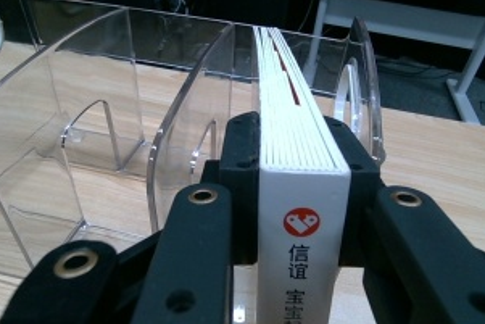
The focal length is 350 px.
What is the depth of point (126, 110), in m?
0.27
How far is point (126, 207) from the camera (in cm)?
26.4
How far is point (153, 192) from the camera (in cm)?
13.8
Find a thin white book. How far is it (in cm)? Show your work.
Position in the image: (305, 173)
Opposite edges: (260, 176), (350, 175)
Apparent span = sqrt((350 - 260)^2 + (176 - 175)^2) = 90 px
True span: about 1.9 cm
Depth = focal length * true span / apparent span = 350 * 1.9 / 90 = 7.4 cm
